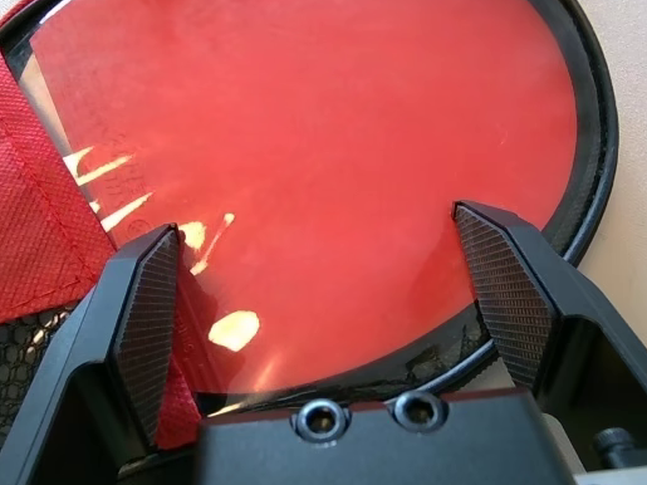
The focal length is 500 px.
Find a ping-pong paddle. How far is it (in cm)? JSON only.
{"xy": [302, 140], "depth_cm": 13.5}
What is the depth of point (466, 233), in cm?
11.9
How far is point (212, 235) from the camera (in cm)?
12.7
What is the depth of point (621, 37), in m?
0.17
